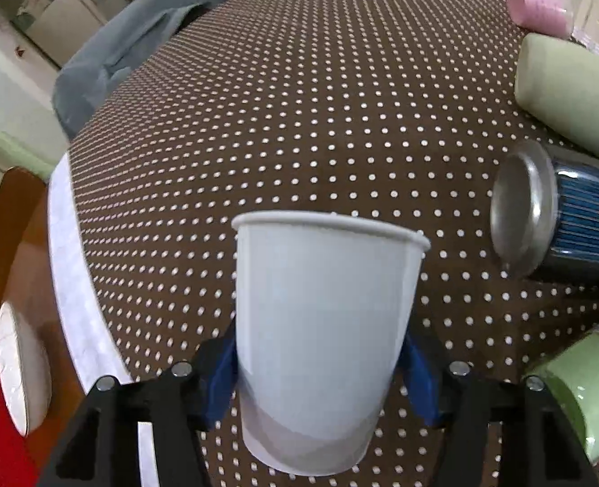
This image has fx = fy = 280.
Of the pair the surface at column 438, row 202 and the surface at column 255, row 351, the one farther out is the surface at column 438, row 202.
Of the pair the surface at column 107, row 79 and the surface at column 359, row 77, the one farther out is the surface at column 107, row 79.
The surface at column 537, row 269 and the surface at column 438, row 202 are 73 millimetres apart.
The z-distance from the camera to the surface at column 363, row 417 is 80 millimetres.
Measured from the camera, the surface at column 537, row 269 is 73 millimetres away.
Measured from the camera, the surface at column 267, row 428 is 81 millimetres away.
